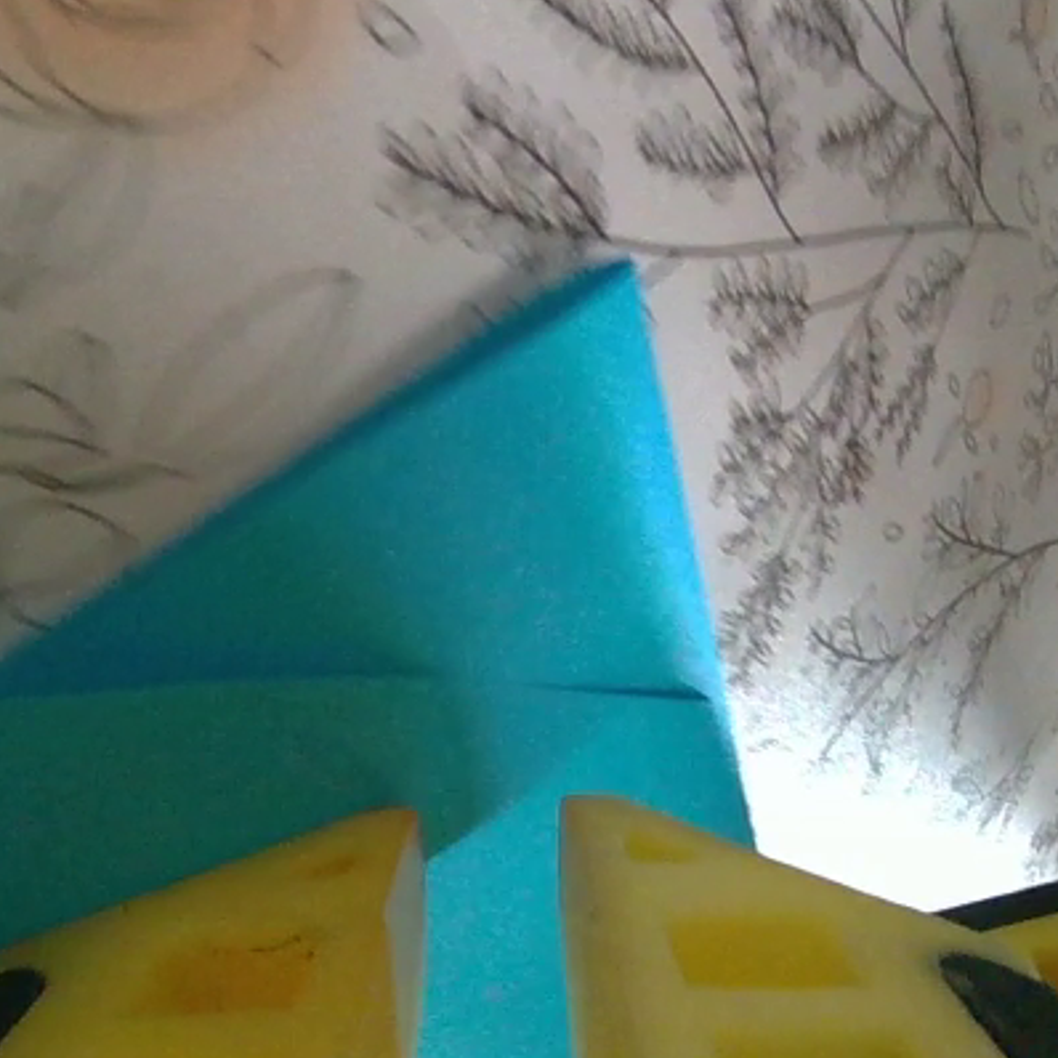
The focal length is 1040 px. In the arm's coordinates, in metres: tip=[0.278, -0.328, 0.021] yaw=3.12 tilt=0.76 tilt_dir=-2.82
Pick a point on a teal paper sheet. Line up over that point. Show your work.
Teal paper sheet: pixel (450, 548)
Going straight down, the gripper lands at: (462, 835)
Gap right in the picture ~ -0.002 m
Gap up in the picture ~ 0.029 m
Picture right, in the arm's axes = (cos(yaw), sin(yaw)) = (cos(3.12), sin(3.12)) = (-1.000, 0.022)
Picture up, in the arm's axes = (-sin(yaw), cos(yaw)) = (-0.022, -1.000)
Move = gap right * picture right + gap up * picture up = -0.002 * (-1.000, 0.022) + 0.029 * (-0.022, -1.000) = (0.001, -0.029) m
New position = tip + move = (0.278, -0.328) + (0.001, -0.029) = (0.279, -0.357) m
Length of the move = sqrt(0.001**2 + (-0.029)**2) = 0.029 m
Lined up already (within 0.02 m)? 0.029 >= 0.02, so no
